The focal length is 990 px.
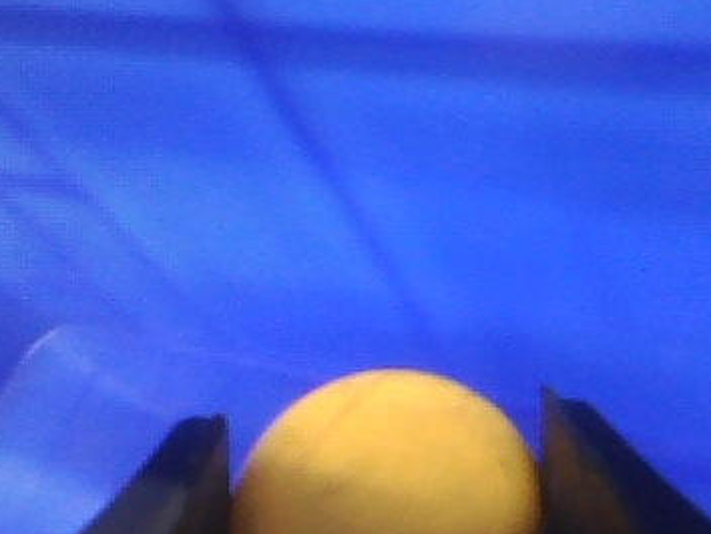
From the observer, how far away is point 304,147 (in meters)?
0.15

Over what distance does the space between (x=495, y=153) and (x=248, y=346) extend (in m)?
0.13

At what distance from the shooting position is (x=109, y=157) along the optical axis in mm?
183

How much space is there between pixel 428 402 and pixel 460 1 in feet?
0.16

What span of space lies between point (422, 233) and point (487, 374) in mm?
55

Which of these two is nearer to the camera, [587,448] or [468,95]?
[587,448]

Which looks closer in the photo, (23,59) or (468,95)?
(468,95)

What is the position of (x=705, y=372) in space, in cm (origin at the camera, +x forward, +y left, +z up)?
(17.3, -6.1, -1.8)

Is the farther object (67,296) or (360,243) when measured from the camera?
(67,296)

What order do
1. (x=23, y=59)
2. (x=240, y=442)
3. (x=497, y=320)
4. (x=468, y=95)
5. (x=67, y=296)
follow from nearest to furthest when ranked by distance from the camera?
(x=468, y=95) → (x=23, y=59) → (x=497, y=320) → (x=240, y=442) → (x=67, y=296)

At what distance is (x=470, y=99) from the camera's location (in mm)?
128

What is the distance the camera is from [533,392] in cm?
20.8

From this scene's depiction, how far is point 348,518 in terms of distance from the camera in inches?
4.47

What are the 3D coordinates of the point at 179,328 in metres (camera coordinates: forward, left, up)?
(0.255, 0.045, -0.016)

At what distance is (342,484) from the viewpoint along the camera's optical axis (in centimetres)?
11.5

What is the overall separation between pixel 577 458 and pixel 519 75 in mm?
48

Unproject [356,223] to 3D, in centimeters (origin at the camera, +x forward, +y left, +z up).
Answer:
(17.1, 0.0, 0.8)

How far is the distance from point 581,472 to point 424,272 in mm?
84

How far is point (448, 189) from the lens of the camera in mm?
150

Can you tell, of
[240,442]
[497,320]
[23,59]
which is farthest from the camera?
[240,442]

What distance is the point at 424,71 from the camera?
126 mm

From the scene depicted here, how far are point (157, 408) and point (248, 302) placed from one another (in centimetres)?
5.0

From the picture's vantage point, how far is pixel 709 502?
7.94 inches
